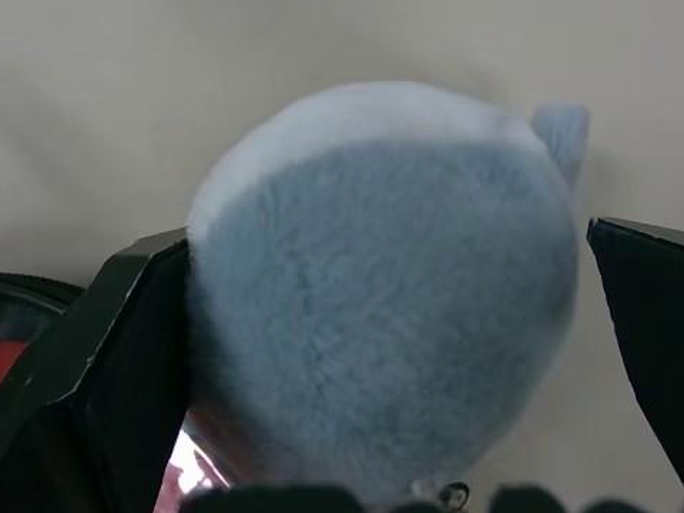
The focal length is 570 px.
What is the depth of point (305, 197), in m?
0.079
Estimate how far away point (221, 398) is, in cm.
8.1
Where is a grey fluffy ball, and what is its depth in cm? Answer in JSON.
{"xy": [379, 282], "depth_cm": 7.7}
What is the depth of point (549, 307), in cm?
8.3
